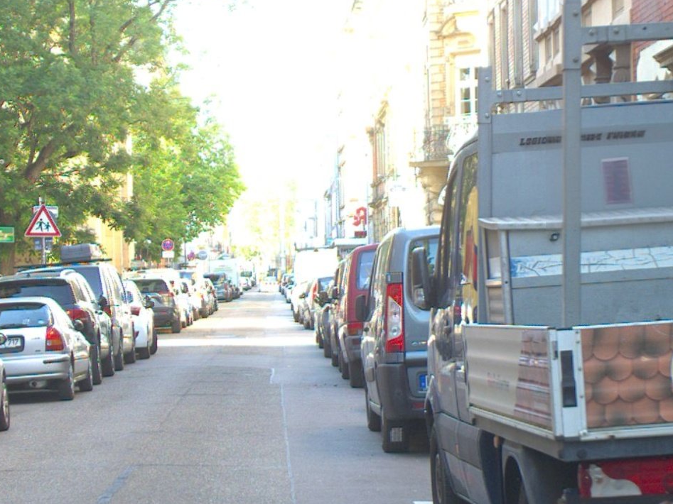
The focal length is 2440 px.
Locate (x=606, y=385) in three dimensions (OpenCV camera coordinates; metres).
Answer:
(0.99, 0.49, 8.94)

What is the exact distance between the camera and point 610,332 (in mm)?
10942

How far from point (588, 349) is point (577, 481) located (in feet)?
3.52

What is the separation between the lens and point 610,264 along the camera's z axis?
10.9 m

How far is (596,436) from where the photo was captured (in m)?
8.91

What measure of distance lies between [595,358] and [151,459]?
10848 mm

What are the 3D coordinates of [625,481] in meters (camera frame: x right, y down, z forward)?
(1.09, 0.86, 9.25)

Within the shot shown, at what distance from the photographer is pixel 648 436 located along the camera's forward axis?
897cm

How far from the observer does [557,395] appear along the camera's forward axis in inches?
368

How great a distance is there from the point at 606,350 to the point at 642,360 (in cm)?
14

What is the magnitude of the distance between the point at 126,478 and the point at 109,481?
25 centimetres

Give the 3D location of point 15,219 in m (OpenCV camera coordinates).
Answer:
(-9.03, -0.90, 68.36)

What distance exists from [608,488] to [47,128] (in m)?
60.4

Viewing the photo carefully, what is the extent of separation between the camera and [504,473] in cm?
1174

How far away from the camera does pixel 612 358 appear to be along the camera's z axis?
8979 mm

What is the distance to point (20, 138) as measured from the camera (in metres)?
64.7

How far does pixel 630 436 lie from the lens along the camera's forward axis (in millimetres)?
8970
